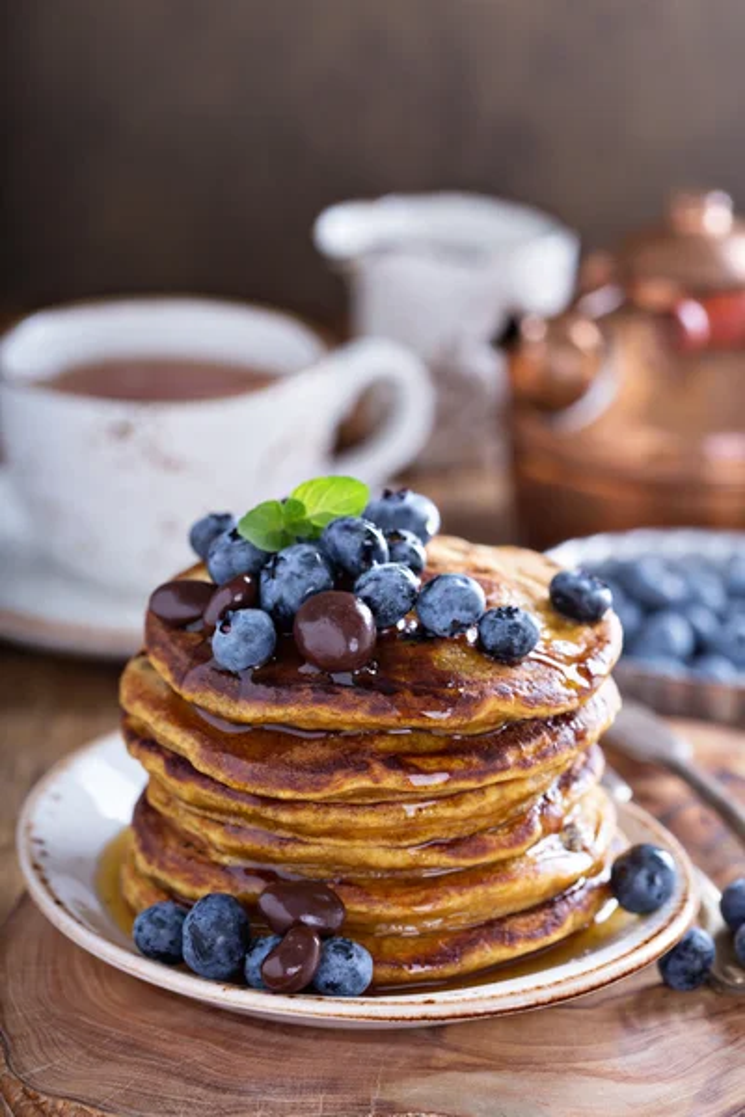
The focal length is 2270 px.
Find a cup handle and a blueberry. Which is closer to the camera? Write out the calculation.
Cup handle: pixel (401, 410), depth ~ 75.4 cm
Blueberry: pixel (293, 581), depth ~ 48.3 cm
Depths: 48.3 < 75.4
Closer to the camera: blueberry
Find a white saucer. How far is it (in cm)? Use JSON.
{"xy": [90, 924], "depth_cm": 50.3}
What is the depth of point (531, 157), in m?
1.018
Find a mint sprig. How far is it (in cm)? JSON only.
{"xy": [304, 512], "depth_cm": 50.5}
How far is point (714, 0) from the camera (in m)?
0.980
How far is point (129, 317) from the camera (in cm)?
75.9
